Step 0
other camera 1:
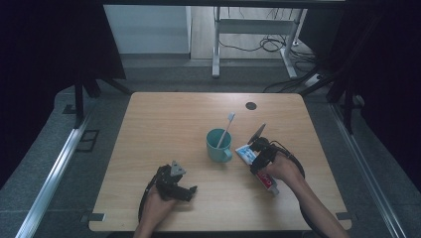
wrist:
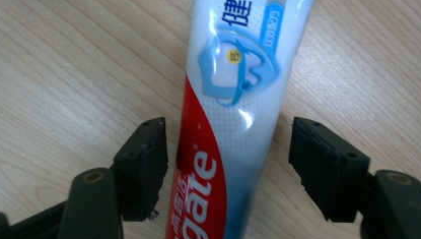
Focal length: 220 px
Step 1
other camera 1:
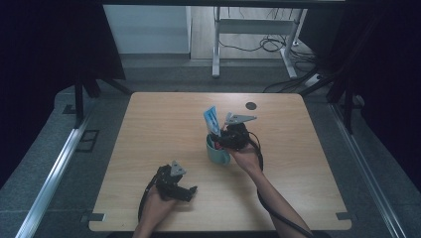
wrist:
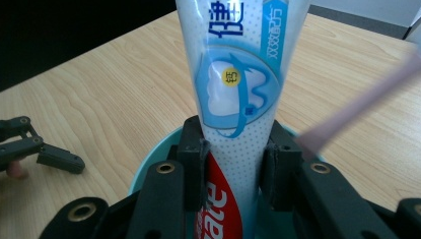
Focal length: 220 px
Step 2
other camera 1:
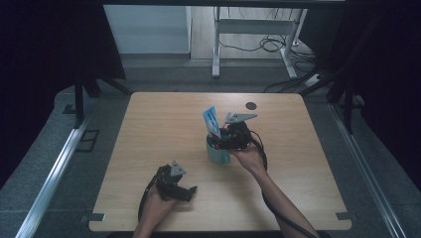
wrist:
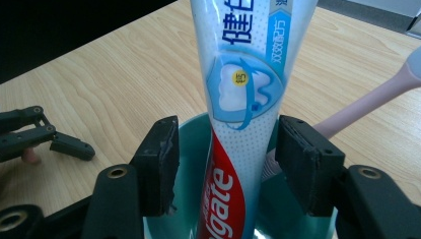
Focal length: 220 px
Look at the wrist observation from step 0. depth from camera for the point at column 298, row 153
It's about 3.5 inches away.

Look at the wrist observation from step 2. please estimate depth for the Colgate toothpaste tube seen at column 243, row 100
3.2 inches from the camera.

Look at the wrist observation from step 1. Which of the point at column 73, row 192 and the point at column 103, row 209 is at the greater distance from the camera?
The point at column 73, row 192 is the more distant one.

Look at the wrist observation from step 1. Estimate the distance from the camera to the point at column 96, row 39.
That's 23.5 inches.

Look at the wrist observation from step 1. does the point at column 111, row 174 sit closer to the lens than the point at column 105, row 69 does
yes

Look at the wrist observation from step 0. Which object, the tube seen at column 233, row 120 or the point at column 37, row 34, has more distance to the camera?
The point at column 37, row 34, I'd say.

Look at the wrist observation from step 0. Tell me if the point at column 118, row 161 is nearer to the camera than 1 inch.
no

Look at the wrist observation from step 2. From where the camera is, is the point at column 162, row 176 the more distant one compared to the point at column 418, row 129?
no

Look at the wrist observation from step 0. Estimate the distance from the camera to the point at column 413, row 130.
The depth is 4.4 inches.

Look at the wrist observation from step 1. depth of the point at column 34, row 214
It's roughly 7.9 inches from the lens.

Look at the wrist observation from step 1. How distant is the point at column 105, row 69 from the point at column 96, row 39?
Estimated: 12.7 inches.

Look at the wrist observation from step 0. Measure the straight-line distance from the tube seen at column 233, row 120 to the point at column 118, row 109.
roughly 2.6 inches

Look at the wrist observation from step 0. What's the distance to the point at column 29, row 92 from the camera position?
The point at column 29, row 92 sits about 4.6 inches away.

